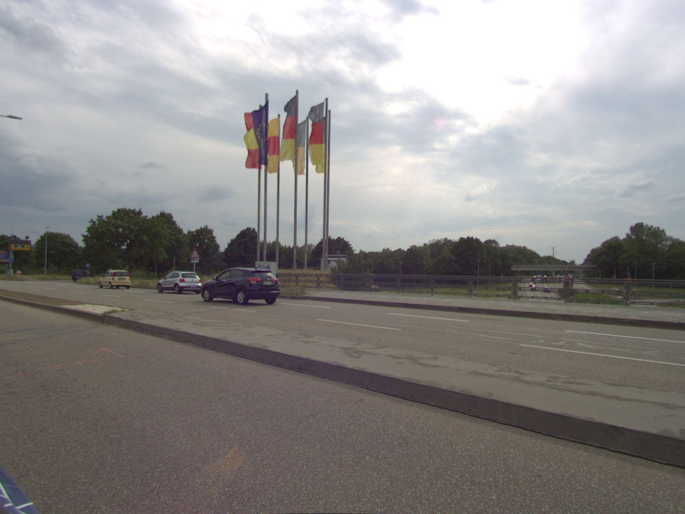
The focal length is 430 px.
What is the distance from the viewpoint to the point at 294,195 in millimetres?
44427

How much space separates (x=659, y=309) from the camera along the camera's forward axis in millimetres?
15021

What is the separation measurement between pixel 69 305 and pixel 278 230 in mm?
39837

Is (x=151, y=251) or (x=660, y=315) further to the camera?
(x=151, y=251)

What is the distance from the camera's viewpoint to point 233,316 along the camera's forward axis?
11.5 meters

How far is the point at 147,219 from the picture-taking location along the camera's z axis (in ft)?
243

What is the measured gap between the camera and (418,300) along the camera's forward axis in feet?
61.9

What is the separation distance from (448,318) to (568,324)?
10.6ft

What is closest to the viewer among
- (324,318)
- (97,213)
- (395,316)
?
(324,318)

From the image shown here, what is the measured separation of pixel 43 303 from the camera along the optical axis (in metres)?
14.3

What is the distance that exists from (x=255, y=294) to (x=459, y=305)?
824cm

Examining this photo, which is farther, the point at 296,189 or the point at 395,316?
the point at 296,189

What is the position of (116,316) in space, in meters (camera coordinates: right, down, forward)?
(-5.38, 1.37, 9.97)

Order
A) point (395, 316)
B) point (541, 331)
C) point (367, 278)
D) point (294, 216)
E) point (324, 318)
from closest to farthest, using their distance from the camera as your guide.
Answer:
1. point (541, 331)
2. point (324, 318)
3. point (395, 316)
4. point (367, 278)
5. point (294, 216)

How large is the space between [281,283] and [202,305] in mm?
3294

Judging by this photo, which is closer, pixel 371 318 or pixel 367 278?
pixel 371 318

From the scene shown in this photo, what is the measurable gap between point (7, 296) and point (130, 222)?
58.8 meters

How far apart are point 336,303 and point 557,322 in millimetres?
8481

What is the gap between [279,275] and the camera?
17.1 metres

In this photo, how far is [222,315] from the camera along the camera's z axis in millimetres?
11341

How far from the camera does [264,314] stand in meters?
12.1

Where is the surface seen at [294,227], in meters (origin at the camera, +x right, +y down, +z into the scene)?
(-5.03, -3.01, 44.49)

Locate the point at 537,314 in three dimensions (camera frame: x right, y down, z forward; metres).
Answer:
(6.82, 1.94, 15.21)
